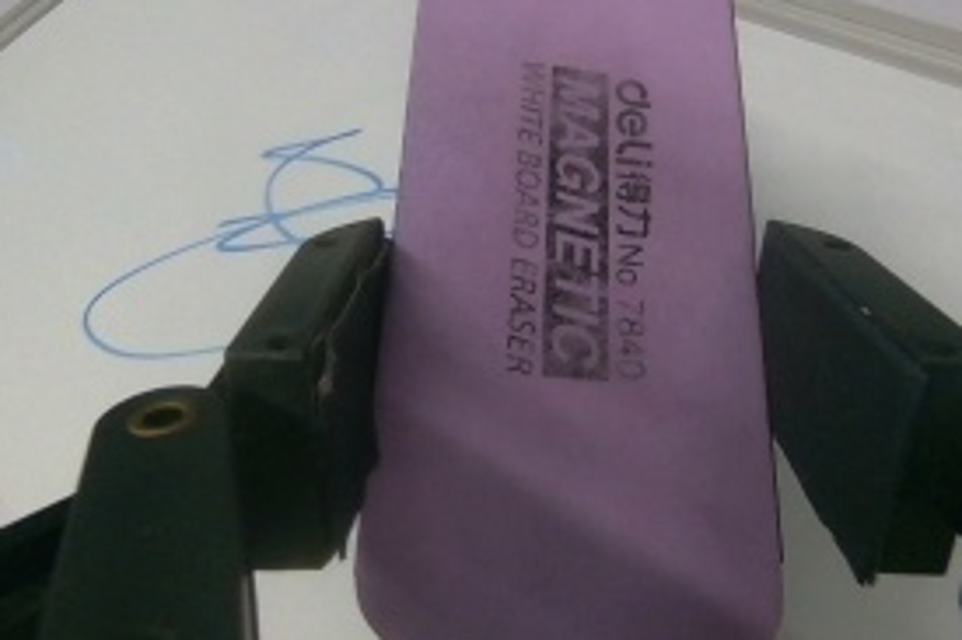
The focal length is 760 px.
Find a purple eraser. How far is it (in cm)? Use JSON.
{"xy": [571, 529], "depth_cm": 8.2}
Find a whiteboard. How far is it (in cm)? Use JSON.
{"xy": [47, 250], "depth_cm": 23.9}
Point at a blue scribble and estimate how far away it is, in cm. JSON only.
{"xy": [253, 232], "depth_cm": 22.3}
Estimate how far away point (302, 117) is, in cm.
24.5
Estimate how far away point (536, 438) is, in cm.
8.5
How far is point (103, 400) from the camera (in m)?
0.203
